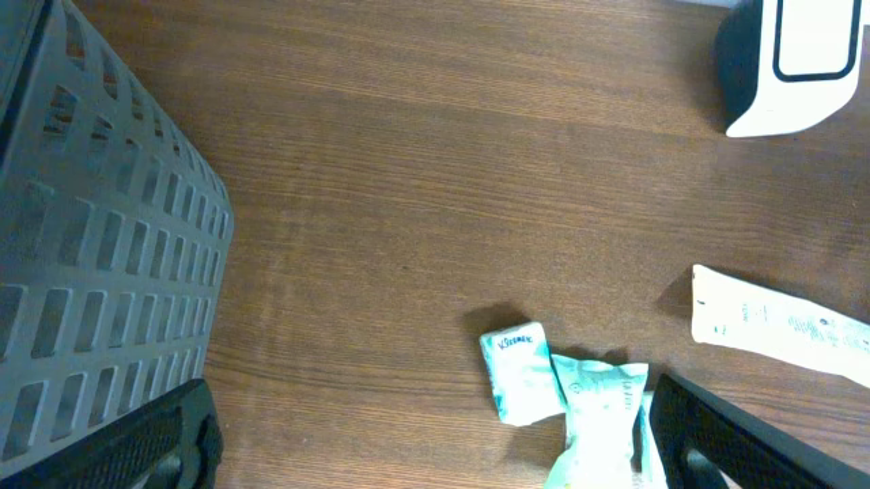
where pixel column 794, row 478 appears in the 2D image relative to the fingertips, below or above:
Below.
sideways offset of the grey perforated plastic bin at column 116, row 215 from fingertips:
Left 15.6cm.
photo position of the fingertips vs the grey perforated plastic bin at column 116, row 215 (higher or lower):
Lower.
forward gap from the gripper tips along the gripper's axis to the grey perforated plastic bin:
12.7cm.
